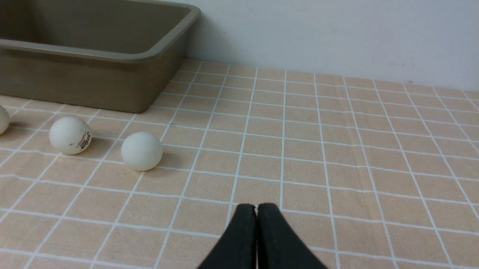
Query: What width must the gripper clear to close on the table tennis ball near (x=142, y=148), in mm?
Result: 39 mm
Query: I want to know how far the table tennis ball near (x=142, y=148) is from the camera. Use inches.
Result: 13.0 in
